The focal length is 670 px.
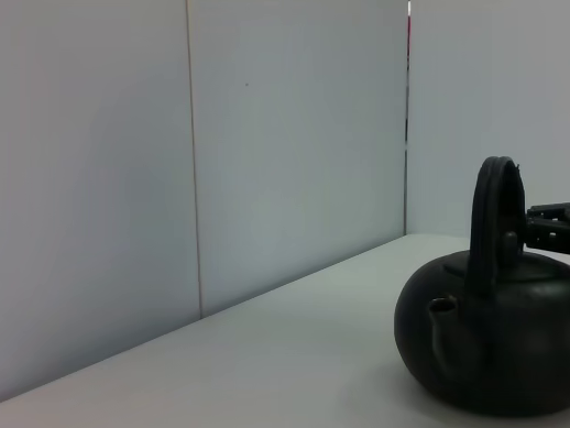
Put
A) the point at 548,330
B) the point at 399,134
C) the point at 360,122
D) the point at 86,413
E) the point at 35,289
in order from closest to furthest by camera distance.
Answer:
the point at 548,330, the point at 86,413, the point at 35,289, the point at 360,122, the point at 399,134

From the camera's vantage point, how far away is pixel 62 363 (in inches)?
20.34

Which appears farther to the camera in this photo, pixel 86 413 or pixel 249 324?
pixel 249 324

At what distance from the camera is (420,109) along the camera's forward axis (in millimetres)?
917

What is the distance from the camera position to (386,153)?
35.19 inches

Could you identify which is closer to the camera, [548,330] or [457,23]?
[548,330]

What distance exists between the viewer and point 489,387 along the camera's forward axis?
15.48 inches

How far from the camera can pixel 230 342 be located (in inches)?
22.12

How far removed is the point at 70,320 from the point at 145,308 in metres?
0.076

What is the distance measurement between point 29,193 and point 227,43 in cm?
24.0

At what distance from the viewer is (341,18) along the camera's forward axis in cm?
76.8

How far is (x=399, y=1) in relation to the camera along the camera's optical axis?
87.4 centimetres

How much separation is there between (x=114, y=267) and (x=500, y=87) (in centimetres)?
54.8

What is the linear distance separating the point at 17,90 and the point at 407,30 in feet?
1.909

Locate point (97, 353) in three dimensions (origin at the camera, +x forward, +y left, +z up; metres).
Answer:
(0.542, 0.153, -0.114)

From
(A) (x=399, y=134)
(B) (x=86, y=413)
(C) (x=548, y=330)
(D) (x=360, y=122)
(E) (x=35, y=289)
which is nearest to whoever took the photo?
(C) (x=548, y=330)

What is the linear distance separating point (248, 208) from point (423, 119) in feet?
1.157

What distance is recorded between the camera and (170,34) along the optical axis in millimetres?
563

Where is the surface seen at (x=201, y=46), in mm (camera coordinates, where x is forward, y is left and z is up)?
(594, 74, 148)

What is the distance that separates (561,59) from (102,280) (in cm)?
59.1

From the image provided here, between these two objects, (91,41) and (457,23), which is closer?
(91,41)

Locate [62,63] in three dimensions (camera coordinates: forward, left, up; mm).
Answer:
(484, 161, 109)

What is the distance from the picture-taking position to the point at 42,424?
430mm
